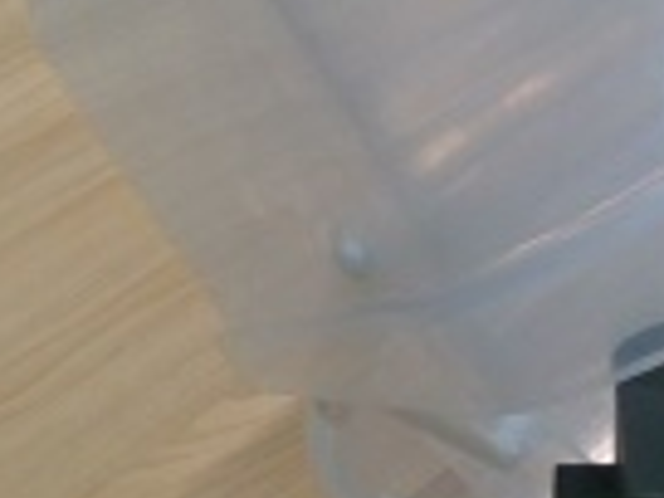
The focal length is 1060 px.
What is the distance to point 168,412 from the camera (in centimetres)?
36.1

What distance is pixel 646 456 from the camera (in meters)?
0.084

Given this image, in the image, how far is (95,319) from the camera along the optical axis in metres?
0.384

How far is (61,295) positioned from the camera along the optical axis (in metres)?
0.392

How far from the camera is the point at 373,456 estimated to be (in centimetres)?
34.3

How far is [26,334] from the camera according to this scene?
1.259ft

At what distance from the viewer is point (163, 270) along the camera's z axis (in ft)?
1.285

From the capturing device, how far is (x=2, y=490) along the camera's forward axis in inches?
13.91
